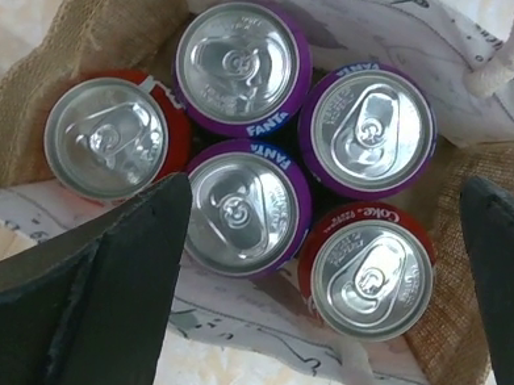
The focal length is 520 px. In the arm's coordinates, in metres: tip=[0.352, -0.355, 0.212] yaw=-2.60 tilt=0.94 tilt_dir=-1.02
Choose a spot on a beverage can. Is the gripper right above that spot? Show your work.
Beverage can: pixel (366, 126)
Spot straight below the gripper: (329, 180)
Gap right in the image: about 0.017 m
Gap up in the image: about 0.024 m
Image right, in the arm's axes = (cos(yaw), sin(yaw)) = (cos(-2.60), sin(-2.60)) = (-0.857, -0.516)
Image up, in the arm's axes = (-sin(yaw), cos(yaw)) = (0.516, -0.857)
Move = gap right * image right + gap up * image up = 0.017 * (-0.857, -0.516) + 0.024 * (0.516, -0.857) = (-0.002, -0.029) m
Goal = tip + move = (0.352, -0.355) + (-0.002, -0.029) = (0.350, -0.384) m
Length of the move = sqrt((-0.002)^2 + (-0.029)^2) = 0.029 m
Lined up (within 0.02 m)? 0.029 >= 0.02, so no
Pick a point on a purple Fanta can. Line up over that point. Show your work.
Purple Fanta can: pixel (243, 63)
Spot straight below the gripper: (329, 180)
Gap right in the image: about -0.037 m
Gap up in the image: about 0.051 m
Image right, in the arm's axes = (cos(yaw), sin(yaw)) = (cos(-2.60), sin(-2.60)) = (-0.857, -0.516)
Image up, in the arm's axes = (-sin(yaw), cos(yaw)) = (0.516, -0.857)
Move = gap right * image right + gap up * image up = -0.037 * (-0.857, -0.516) + 0.051 * (0.516, -0.857) = (0.058, -0.025) m
Goal = tip + move = (0.352, -0.355) + (0.058, -0.025) = (0.410, -0.380) m
Length of the move = sqrt(0.058^2 + (-0.025)^2) = 0.063 m
Lined up to begin with (within 0.02 m)? 0.063 >= 0.02, so no
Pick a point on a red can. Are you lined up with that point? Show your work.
Red can: pixel (118, 135)
Spot straight below the gripper: (329, 180)
Gap right in the image: about -0.091 m
Gap up in the image: about 0.020 m
Image right, in the arm's axes = (cos(yaw), sin(yaw)) = (cos(-2.60), sin(-2.60)) = (-0.857, -0.516)
Image up, in the arm's axes = (-sin(yaw), cos(yaw)) = (0.516, -0.857)
Move = gap right * image right + gap up * image up = -0.091 * (-0.857, -0.516) + 0.020 * (0.516, -0.857) = (0.088, 0.030) m
Goal = tip + move = (0.352, -0.355) + (0.088, 0.030) = (0.440, -0.325) m
Length of the move = sqrt(0.088^2 + 0.030^2) = 0.093 m
Lined up (within 0.02 m)? 0.093 >= 0.02, so no
